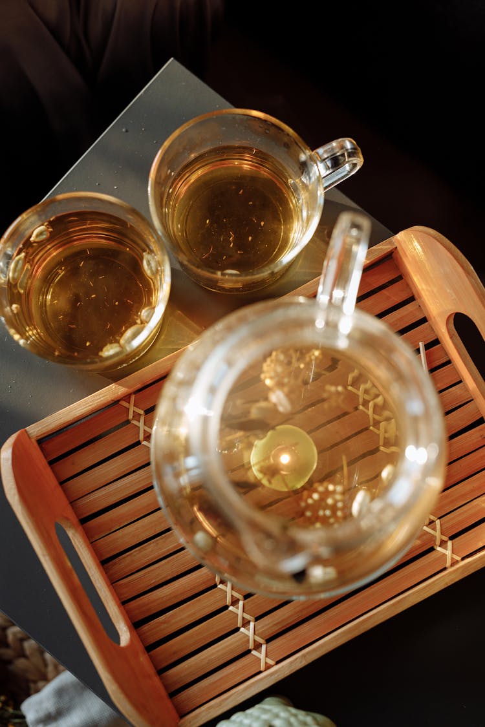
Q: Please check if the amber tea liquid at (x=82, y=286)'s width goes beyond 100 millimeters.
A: No.
